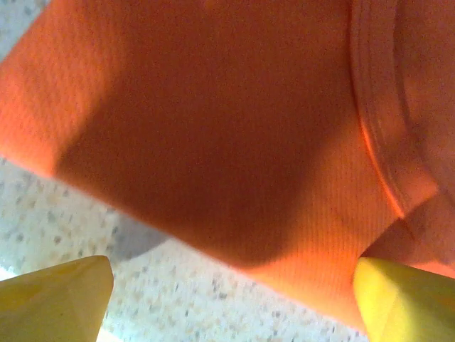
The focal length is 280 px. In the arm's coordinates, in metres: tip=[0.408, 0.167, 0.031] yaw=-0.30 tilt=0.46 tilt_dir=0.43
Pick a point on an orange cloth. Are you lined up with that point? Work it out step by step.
Orange cloth: at (204, 117)
Going straight down, the gripper lands at: (229, 270)
Error right in the image: about -0.007 m
Error up in the image: about 0.051 m
Image right, in the arm's axes = (cos(yaw), sin(yaw)) = (cos(-0.30), sin(-0.30)) = (0.955, -0.296)
Image up, in the arm's axes = (-sin(yaw), cos(yaw)) = (0.296, 0.955)
Move = error right * image right + error up * image up = -0.007 * (0.955, -0.296) + 0.051 * (0.296, 0.955) = (0.008, 0.051) m
Goal = tip + move = (0.408, 0.167) + (0.008, 0.051) = (0.416, 0.218) m
Distance to move = sqrt(0.008^2 + 0.051^2) = 0.052 m
Lined up (within 0.02 m)? 0.052 >= 0.02, so no
